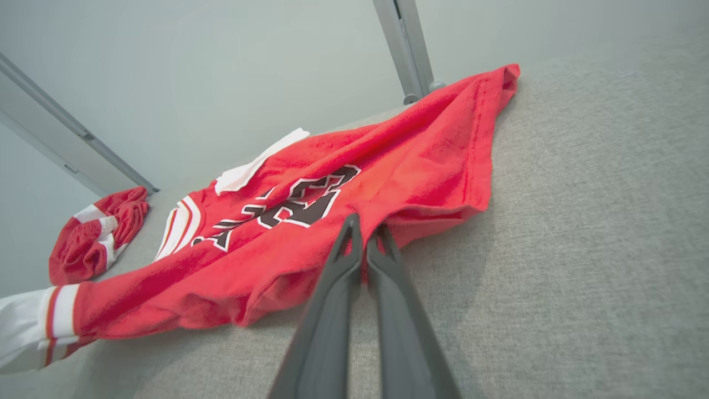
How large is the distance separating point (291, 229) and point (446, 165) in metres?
0.117

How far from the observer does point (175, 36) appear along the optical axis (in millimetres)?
613

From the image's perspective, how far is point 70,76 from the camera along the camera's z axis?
0.719m

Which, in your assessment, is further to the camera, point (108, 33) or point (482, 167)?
point (108, 33)

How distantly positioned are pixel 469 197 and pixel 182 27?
73.3 cm

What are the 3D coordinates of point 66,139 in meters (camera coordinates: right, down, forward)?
(-0.907, -0.182, 0.817)

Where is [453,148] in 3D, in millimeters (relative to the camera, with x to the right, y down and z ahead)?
(72, -36, 199)

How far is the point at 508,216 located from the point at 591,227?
4.1 cm

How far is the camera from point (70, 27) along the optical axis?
621 millimetres

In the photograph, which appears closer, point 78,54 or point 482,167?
point 482,167

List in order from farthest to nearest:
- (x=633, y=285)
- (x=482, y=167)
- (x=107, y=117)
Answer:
(x=107, y=117)
(x=482, y=167)
(x=633, y=285)

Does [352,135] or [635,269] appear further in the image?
[352,135]

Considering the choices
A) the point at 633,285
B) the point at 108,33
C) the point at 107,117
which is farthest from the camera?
the point at 107,117

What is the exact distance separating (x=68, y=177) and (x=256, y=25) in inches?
29.94

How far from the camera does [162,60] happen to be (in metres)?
0.660

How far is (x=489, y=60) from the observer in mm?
576

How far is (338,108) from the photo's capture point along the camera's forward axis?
27.21 inches

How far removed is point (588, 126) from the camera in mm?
191

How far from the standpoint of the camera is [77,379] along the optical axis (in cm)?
24.0

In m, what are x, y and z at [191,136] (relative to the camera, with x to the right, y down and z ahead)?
(-0.492, -0.185, 0.818)

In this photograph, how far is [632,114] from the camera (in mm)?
183

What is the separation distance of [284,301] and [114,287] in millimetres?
146

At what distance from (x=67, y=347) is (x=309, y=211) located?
0.209m
